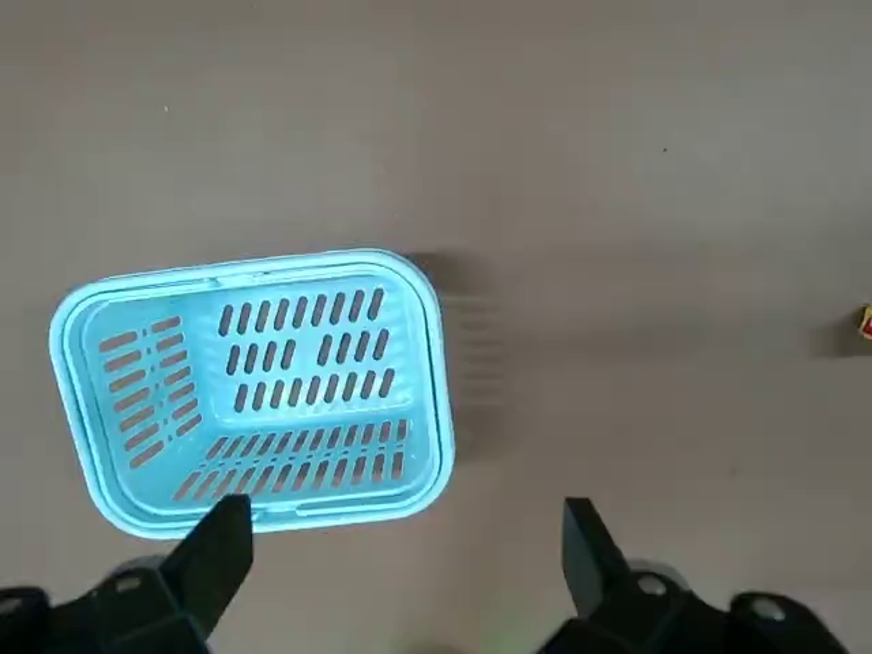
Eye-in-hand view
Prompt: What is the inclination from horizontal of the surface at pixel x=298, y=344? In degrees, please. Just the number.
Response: 4

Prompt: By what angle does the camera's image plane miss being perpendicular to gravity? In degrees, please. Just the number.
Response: 12

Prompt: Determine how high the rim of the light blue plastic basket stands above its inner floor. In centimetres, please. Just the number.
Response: 17.8

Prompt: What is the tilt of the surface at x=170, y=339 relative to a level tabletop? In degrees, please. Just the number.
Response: 84

